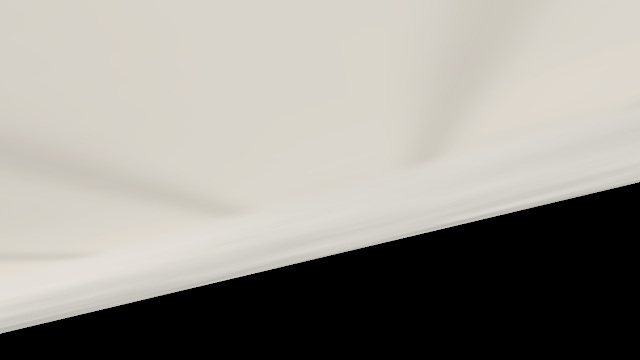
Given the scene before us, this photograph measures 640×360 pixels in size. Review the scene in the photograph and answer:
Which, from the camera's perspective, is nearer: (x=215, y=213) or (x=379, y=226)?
(x=215, y=213)

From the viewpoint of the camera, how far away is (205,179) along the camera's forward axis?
0.127 metres

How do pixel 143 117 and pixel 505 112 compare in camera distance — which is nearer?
pixel 143 117

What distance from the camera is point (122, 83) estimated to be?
0.063m

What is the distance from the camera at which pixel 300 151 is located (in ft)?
0.397

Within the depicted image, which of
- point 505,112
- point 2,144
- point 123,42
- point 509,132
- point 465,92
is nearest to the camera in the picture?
point 123,42

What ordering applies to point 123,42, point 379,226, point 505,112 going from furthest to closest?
point 379,226
point 505,112
point 123,42

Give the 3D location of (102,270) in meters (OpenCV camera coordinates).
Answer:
(-0.252, 0.105, 0.310)

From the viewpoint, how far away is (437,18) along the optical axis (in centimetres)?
6.6

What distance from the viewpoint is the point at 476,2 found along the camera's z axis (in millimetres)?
64

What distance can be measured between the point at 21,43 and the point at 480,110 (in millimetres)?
148

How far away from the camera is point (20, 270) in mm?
220

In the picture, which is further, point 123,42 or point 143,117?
point 143,117

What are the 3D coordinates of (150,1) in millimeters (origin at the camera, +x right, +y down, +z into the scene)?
(-30, -32, 48)

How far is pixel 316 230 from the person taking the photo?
0.390 meters

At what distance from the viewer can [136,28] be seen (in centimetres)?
5.2

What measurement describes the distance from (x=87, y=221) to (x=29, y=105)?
0.109 meters

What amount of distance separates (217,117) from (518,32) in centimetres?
9.2

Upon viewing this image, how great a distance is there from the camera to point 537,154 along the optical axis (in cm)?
23.4

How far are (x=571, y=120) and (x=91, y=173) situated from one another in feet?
0.823

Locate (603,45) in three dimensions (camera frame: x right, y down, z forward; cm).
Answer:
(9.9, -4.7, 9.3)

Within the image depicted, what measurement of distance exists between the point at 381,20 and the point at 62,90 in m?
0.075

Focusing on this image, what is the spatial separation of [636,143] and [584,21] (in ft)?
1.115
